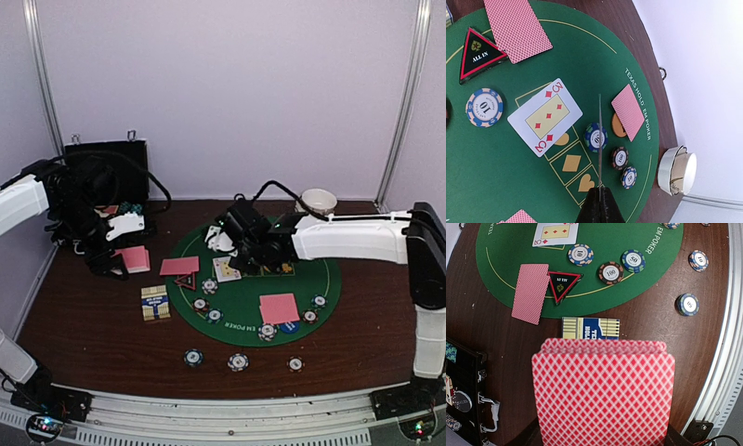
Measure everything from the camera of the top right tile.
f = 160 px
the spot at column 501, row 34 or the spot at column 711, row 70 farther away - The spot at column 711, row 70
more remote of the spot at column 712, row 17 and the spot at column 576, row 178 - The spot at column 712, row 17
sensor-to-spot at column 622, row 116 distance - 10.9 in
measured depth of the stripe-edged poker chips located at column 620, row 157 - 10.0 in
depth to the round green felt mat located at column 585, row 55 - 9.3 in
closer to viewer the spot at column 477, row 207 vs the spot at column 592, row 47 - The spot at column 477, row 207
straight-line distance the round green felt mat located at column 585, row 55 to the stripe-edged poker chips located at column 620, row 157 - 6.9 in
